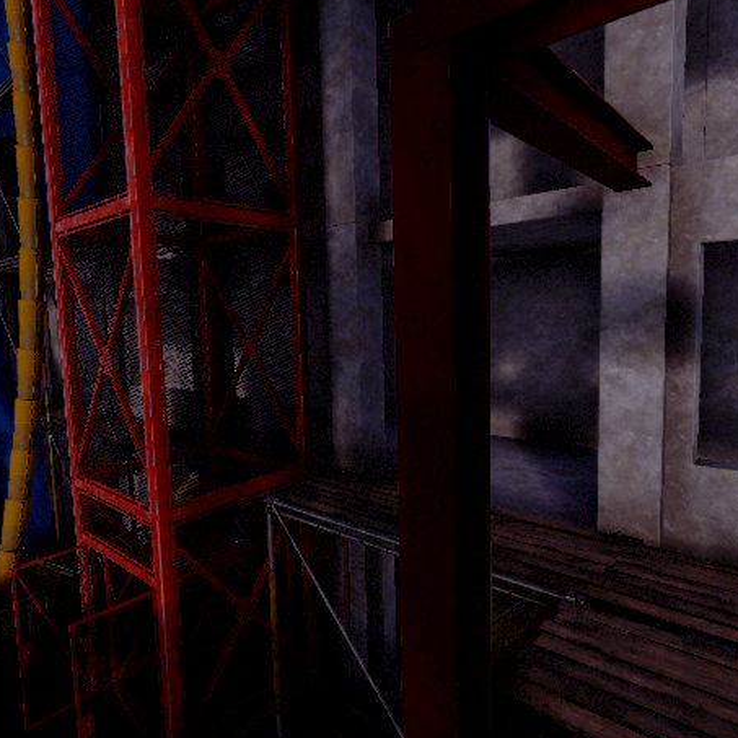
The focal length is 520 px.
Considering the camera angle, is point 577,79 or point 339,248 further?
point 339,248

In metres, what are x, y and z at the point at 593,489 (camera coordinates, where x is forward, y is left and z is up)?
(7.79, -3.25, -1.75)

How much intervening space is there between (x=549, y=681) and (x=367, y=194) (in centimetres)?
654

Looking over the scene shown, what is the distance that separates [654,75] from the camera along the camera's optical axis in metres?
5.19

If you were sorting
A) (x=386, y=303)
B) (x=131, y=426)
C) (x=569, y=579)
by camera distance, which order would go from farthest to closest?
(x=386, y=303) > (x=131, y=426) > (x=569, y=579)

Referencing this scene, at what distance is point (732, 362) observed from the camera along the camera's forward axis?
8.53 metres

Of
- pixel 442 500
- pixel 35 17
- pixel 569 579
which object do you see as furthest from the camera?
pixel 35 17

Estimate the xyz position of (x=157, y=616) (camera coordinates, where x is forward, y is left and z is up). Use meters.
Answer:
(6.83, 2.84, -3.30)

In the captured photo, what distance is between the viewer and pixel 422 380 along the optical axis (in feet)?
8.39

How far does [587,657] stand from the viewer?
3.69 meters

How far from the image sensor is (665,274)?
5.31 m

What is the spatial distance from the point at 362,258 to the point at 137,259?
3.20 meters

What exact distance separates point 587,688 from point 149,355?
5.49 meters

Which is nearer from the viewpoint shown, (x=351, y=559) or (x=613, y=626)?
(x=613, y=626)

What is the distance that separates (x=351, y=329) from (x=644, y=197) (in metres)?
4.14

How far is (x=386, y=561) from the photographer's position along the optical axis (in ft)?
27.2

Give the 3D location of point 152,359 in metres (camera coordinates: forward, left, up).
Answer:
(6.35, 2.71, 0.12)

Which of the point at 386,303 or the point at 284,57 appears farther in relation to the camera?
the point at 386,303

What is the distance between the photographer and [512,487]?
7902 millimetres

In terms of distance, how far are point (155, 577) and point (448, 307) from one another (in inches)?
241

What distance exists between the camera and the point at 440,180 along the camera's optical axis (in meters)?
2.39

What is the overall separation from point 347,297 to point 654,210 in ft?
13.5

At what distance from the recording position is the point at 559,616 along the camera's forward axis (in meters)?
4.18
